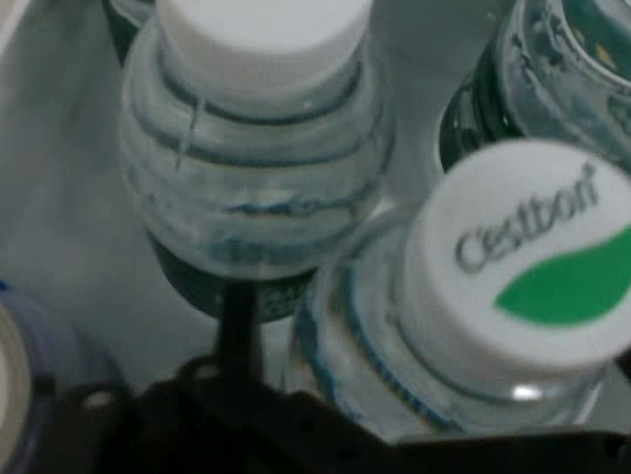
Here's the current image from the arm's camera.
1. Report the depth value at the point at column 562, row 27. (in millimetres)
Approx. 184 mm
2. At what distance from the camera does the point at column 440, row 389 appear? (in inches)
Approx. 5.3 in
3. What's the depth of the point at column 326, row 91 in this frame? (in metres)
Approx. 0.138 m
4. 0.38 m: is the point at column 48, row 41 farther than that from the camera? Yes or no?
No
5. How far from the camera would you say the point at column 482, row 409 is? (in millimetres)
Approx. 138 mm
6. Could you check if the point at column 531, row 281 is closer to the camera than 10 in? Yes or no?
Yes
